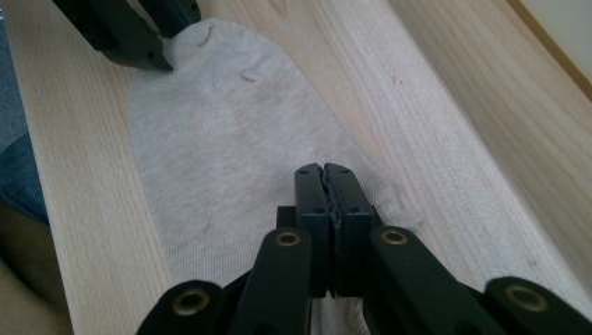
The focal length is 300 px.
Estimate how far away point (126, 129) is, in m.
0.13
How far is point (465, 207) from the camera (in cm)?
11.1
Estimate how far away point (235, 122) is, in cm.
12.6
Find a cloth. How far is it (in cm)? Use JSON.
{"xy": [233, 122], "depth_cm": 12.6}
